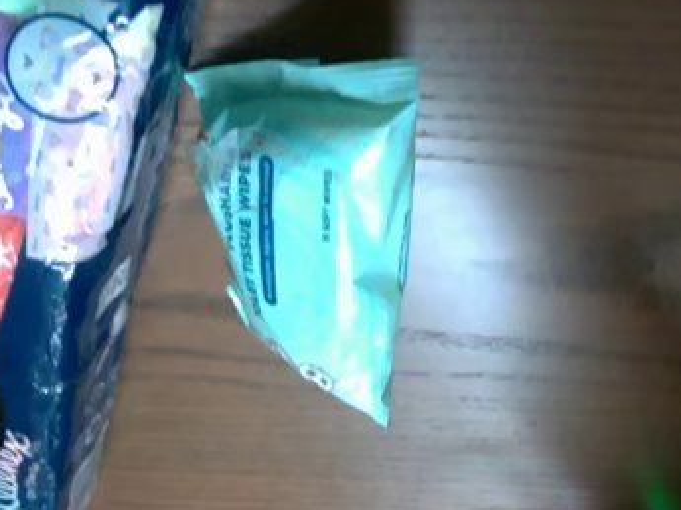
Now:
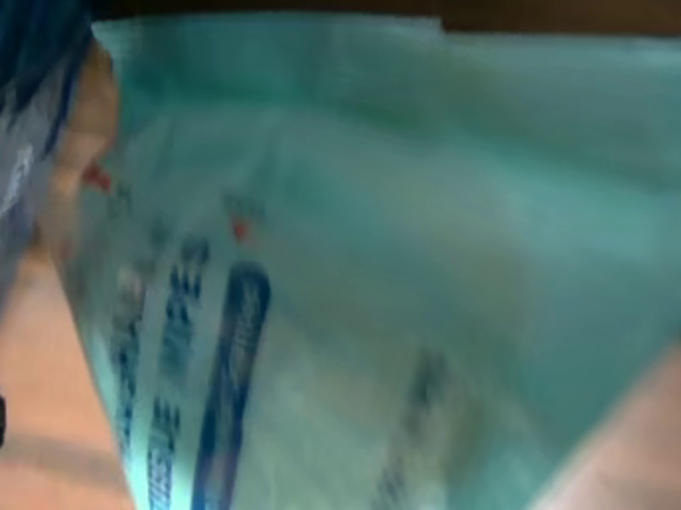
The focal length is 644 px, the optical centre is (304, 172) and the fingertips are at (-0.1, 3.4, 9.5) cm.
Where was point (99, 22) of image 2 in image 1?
[187, 72]
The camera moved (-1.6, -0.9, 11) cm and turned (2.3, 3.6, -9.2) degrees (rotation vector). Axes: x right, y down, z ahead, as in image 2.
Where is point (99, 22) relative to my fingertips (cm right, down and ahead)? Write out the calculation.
Same point in image 1: (187, 72)
Lens distortion: small
Corrected for the turn = (187, 72) rotated by (-2.3, -3.6, 9.2) degrees = (161, 76)
Parallax in x = 161 - 99 = 62 px
Pixels from centre = 161 - 304 = -143 px
Depth = (focal length * move right - pixels from centre * move ahead) / parallax = (644 * (-1.6) - (-143) * 11) / 62 = (-1030.4 - (-1573)) / 62 = 542.6 / 62 = 8.8 cm
Right of the camera = (x - centre x) * depth / focal length = (99 - 304) * 8.8 / 644 = -2.8 cm
Down from the camera = (y - centre y) * depth / focal length = (22 - 172) * 8.8 / 644 = -2.0 cm
Offset = (right, down, depth) - fingertips = (-2.8, -2.0, 8.8) - (-0.1, 3.4, 9.5) = (-2.7, -5.4, -0.7) cm
Between the fingers? no
